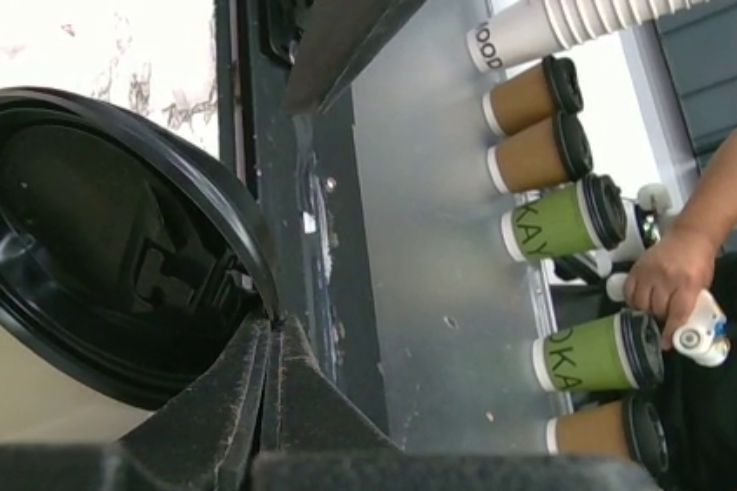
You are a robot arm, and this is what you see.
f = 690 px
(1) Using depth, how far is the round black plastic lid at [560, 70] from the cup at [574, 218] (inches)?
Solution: They're about 7.8 in apart.
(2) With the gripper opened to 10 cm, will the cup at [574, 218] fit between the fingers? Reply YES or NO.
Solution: YES
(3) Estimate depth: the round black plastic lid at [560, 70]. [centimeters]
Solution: It's roughly 81.9 cm from the lens.
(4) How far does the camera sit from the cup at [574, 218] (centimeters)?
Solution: Estimated at 74.4 cm.
